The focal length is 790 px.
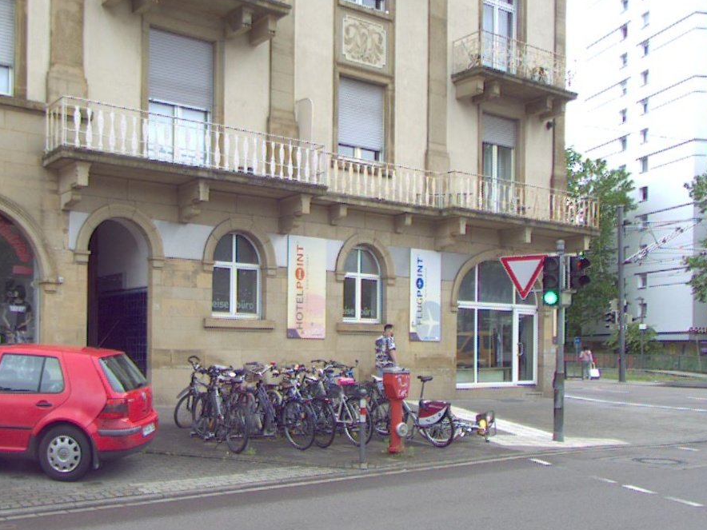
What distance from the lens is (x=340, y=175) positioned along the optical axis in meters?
18.9

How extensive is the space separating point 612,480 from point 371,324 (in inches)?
397

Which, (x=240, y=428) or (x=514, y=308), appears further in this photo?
(x=514, y=308)

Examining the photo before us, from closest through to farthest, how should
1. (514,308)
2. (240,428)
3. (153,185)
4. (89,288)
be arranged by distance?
(240,428)
(153,185)
(89,288)
(514,308)

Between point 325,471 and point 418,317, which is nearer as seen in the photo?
point 325,471

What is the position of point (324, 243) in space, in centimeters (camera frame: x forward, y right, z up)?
(1850, -72, 49)

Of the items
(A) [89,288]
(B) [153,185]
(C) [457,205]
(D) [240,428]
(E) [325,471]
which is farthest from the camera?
(C) [457,205]

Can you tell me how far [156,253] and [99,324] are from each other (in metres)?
2.99

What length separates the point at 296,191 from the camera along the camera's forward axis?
1699 centimetres

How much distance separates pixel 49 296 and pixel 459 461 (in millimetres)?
7897

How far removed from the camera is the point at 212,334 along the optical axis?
53.3ft

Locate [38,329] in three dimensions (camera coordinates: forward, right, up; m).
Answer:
(13.66, -5.74, -1.10)

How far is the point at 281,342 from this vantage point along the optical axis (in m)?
17.4

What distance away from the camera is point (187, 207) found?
610 inches

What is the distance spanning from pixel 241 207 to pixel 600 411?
9.09 m

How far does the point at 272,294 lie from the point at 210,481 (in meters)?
8.95

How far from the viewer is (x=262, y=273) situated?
56.8 feet

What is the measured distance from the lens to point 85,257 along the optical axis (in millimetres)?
17292

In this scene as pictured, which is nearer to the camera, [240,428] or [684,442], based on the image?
[240,428]

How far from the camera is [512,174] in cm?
2363

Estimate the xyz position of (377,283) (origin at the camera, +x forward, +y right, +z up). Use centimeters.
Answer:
(1977, 55, -43)

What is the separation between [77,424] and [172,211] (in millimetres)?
8083

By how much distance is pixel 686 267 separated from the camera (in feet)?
257
